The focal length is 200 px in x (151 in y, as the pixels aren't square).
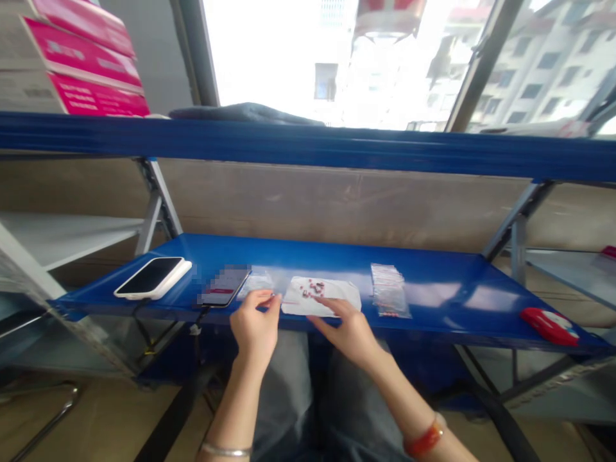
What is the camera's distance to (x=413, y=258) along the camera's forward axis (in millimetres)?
682

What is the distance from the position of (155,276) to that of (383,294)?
1.942 feet

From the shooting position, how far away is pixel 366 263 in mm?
625

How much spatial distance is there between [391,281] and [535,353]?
0.492m

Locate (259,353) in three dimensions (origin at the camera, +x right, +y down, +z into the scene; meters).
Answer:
(-0.062, 0.211, 0.267)

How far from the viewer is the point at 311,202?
3.334 ft

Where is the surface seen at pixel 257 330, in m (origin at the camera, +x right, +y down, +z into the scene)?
(-0.068, 0.180, 0.281)

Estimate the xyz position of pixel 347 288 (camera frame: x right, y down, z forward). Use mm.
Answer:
(101, 188, 499)

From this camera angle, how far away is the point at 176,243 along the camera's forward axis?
0.788m

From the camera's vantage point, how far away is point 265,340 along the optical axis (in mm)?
277

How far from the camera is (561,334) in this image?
35.1 cm

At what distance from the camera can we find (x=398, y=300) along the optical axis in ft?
1.471

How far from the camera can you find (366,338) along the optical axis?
287 millimetres

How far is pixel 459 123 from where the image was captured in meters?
0.649
